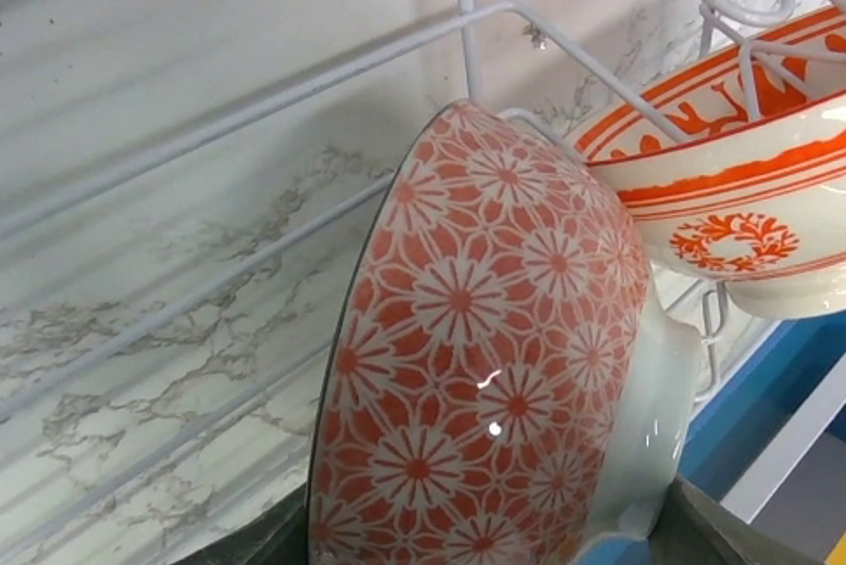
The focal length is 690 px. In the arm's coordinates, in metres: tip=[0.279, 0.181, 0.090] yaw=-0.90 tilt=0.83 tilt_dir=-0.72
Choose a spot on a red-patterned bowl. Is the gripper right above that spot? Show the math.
Red-patterned bowl: pixel (513, 380)
Where the gripper would land: (286, 331)
Error right in the image ≈ -0.011 m (measured in the arm's xy plane; from this camera angle, the point appears right of the landing spot)
Error up in the image ≈ 0.046 m (measured in the arm's xy plane; from this camera angle, the point appears below the landing spot)
Image right, in the arm's axes = (cos(yaw), sin(yaw)) = (cos(-0.90), sin(-0.90)) = (0.622, -0.783)
Image up, in the arm's axes = (-sin(yaw), cos(yaw)) = (0.783, 0.622)
Move = error right * image right + error up * image up = -0.011 * (0.622, -0.783) + 0.046 * (0.783, 0.622) = (0.029, 0.037) m
Target = tip + move = (0.279, 0.181) + (0.029, 0.037) = (0.308, 0.218) m
Distance to move = sqrt(0.029^2 + 0.037^2) = 0.047 m
Lined up (within 0.02 m)? 0.047 >= 0.02, so no
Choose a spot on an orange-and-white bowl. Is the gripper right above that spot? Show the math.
Orange-and-white bowl: pixel (799, 205)
Where the gripper would land: (286, 331)
Error right in the image ≈ 0.059 m
Error up in the image ≈ 0.053 m
Image right, in the arm's axes = (cos(yaw), sin(yaw)) = (cos(-0.90), sin(-0.90)) = (0.622, -0.783)
Image up, in the arm's axes = (-sin(yaw), cos(yaw)) = (0.783, 0.622)
Move = error right * image right + error up * image up = 0.059 * (0.622, -0.783) + 0.053 * (0.783, 0.622) = (0.078, -0.013) m
Target = tip + move = (0.279, 0.181) + (0.078, -0.013) = (0.357, 0.168) m
Distance to move = sqrt(0.078^2 + (-0.013)^2) = 0.079 m
Lined up (within 0.02 m)? 0.079 >= 0.02, so no
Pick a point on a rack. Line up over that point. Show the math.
Rack: pixel (81, 188)
Where the gripper would land: (286, 331)
Error right in the image ≈ -0.034 m
Error up in the image ≈ 0.057 m
Image right, in the arm's axes = (cos(yaw), sin(yaw)) = (cos(-0.90), sin(-0.90)) = (0.622, -0.783)
Image up, in the arm's axes = (-sin(yaw), cos(yaw)) = (0.783, 0.622)
Move = error right * image right + error up * image up = -0.034 * (0.622, -0.783) + 0.057 * (0.783, 0.622) = (0.023, 0.062) m
Target = tip + move = (0.279, 0.181) + (0.023, 0.062) = (0.302, 0.243) m
Distance to move = sqrt(0.023^2 + 0.062^2) = 0.066 m
Lined up before the move (within 0.02 m)? 0.066 >= 0.02, so no
